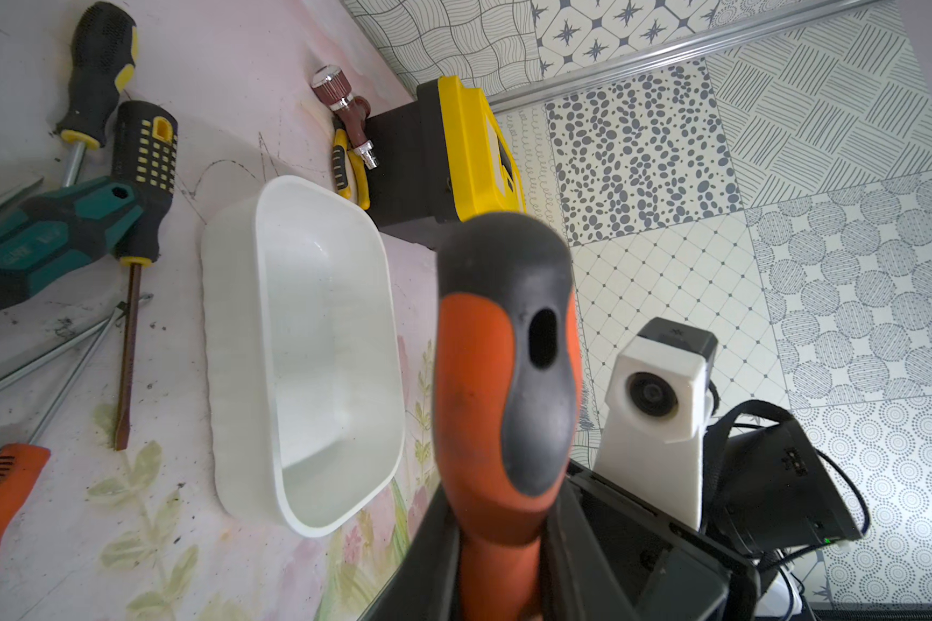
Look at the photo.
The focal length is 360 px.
Query: Move the jaws to point at the orange-and-black screwdriver at (x=508, y=361): how far each way (centimetres)? Just the number. Use signs: + is right and down.
Result: +0.1, -5.2
